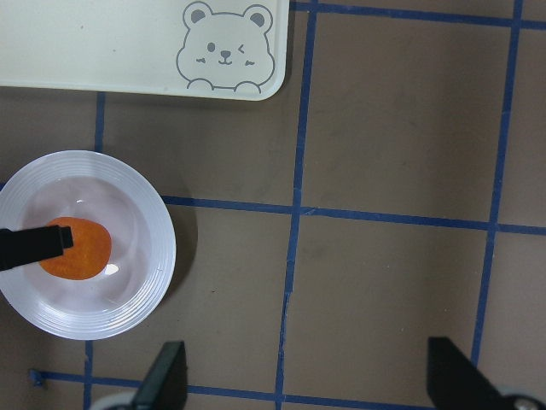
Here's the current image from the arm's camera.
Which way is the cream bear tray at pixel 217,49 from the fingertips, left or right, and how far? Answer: Left by 8.1 centimeters.
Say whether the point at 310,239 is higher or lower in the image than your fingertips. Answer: Higher.
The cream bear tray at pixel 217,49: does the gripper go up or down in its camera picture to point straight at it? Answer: Up.
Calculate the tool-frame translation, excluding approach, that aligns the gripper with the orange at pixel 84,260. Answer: Left by 21.9 centimeters, down by 3.2 centimeters.
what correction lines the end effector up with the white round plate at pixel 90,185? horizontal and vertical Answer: Left by 23.0 centimeters, up by 4.6 centimeters.
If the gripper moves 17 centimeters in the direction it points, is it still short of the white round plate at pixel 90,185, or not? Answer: Yes.
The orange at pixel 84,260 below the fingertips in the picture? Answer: No.
